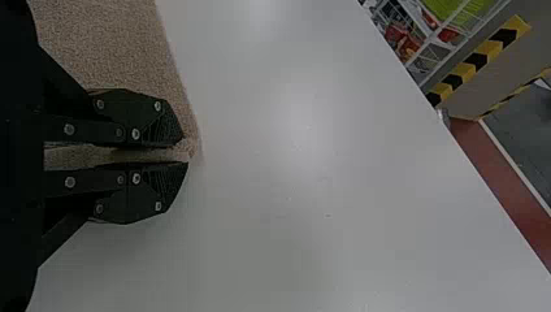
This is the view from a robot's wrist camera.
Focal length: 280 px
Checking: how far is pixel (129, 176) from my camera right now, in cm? 14.2
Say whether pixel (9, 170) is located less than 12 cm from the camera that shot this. Yes
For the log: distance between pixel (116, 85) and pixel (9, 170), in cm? 13.7
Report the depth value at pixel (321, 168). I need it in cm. 25.9
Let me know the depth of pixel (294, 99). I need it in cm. 30.1
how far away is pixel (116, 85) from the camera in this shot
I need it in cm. 20.4
